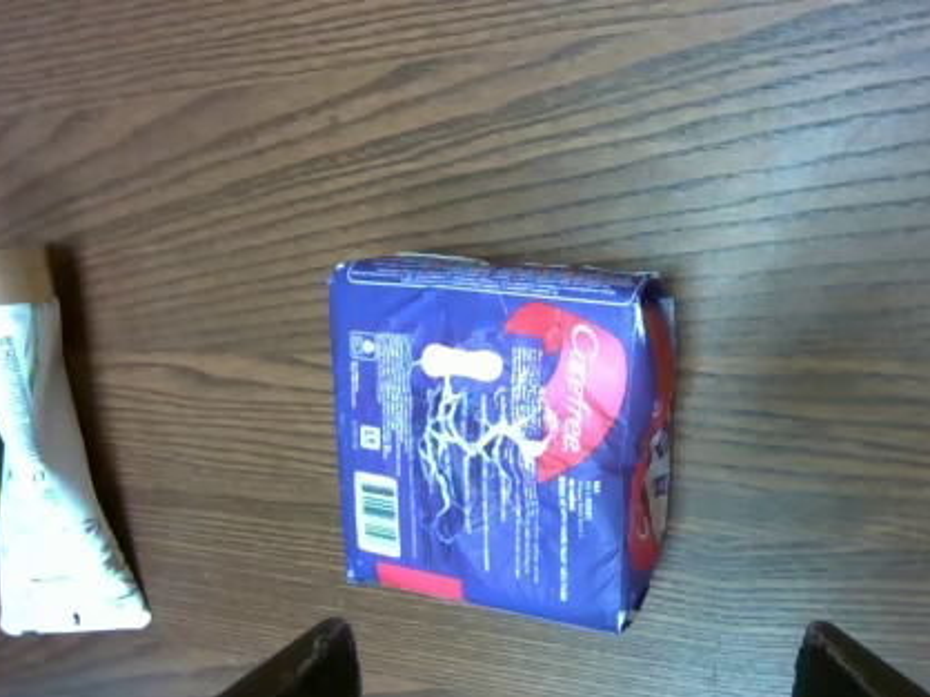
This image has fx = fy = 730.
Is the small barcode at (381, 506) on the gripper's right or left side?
left

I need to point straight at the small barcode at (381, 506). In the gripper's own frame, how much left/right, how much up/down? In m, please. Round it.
left 0.07 m; down 0.08 m

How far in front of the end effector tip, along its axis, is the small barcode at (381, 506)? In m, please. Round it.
0.16 m

